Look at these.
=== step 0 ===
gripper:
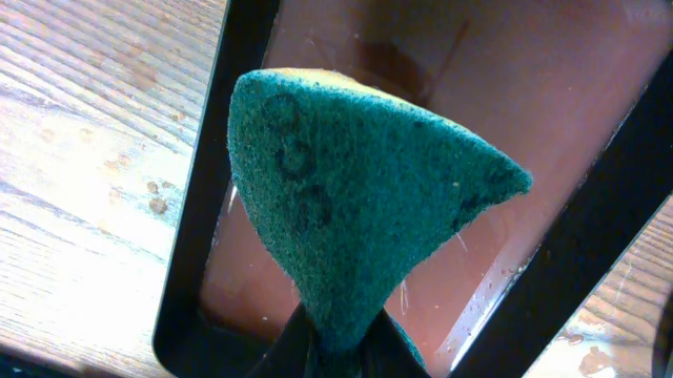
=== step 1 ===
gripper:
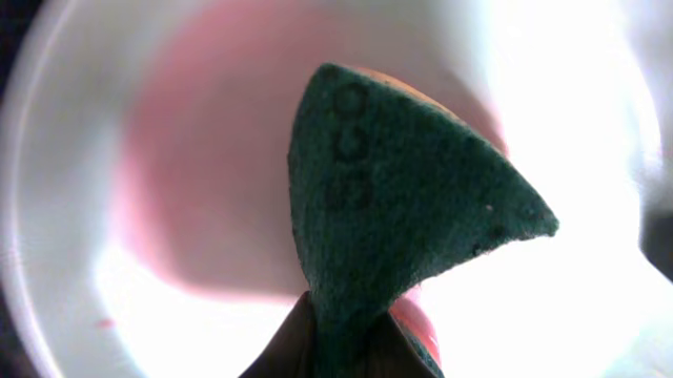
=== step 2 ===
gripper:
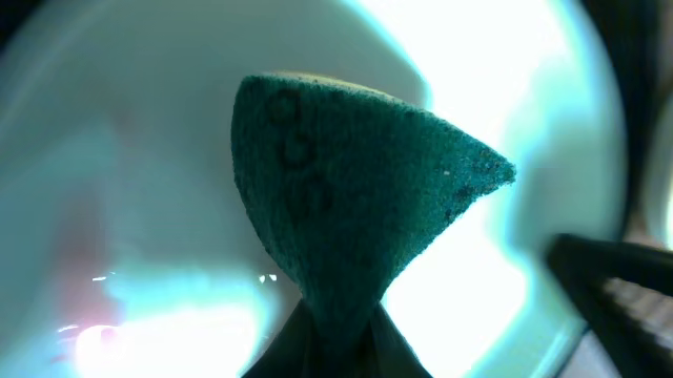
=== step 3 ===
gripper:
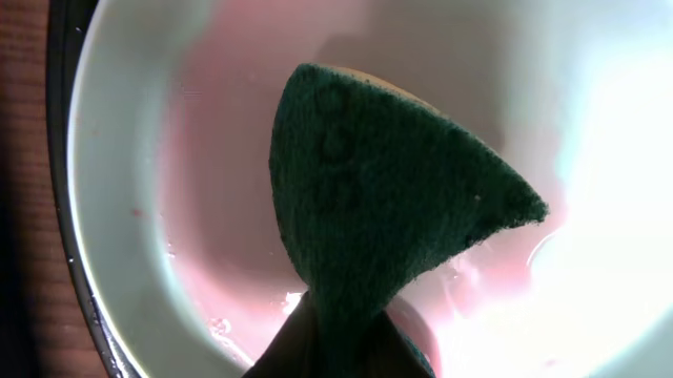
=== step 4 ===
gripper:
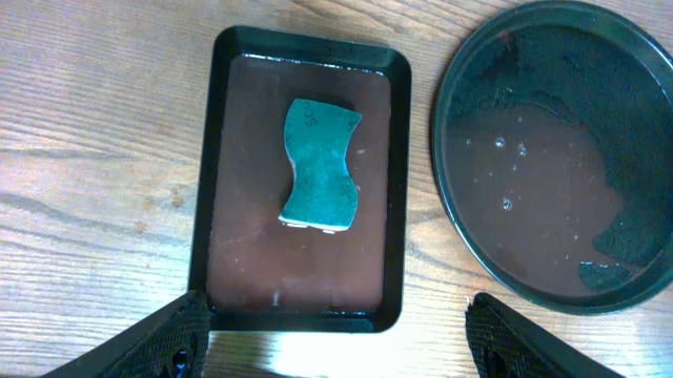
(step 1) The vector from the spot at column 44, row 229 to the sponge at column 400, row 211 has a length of 3.8 inches.
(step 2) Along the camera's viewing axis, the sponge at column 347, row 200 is 2.7 inches out.
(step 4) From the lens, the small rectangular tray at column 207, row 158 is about 12.2 inches away.
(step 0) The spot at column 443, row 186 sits 2.7 inches from the camera.
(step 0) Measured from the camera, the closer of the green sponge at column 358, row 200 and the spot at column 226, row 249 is the green sponge at column 358, row 200.
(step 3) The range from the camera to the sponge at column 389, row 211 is 2.6 inches.
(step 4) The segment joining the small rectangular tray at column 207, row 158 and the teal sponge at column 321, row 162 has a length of 4.1 inches.
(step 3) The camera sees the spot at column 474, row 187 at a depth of 2.7 inches.
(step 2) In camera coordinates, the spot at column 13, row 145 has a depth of 2.9 inches.
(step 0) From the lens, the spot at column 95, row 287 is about 8.8 inches away.
